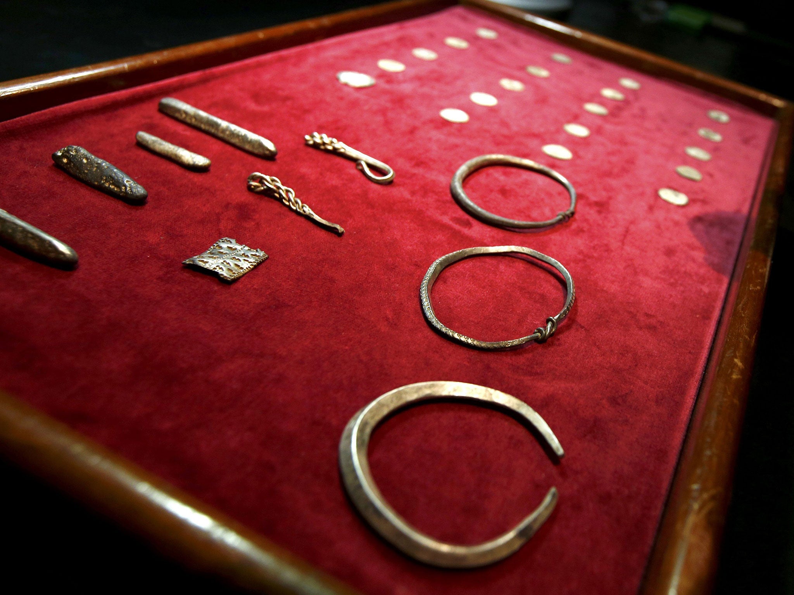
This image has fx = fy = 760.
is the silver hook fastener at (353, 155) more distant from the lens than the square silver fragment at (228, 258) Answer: yes
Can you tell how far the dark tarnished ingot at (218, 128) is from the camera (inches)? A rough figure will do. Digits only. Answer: 16
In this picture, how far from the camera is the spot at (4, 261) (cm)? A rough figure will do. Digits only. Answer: 30
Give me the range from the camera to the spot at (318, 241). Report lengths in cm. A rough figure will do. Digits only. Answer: 35
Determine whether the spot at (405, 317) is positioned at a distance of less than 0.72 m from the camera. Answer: yes
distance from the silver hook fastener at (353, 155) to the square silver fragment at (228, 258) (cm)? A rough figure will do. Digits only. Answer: 12
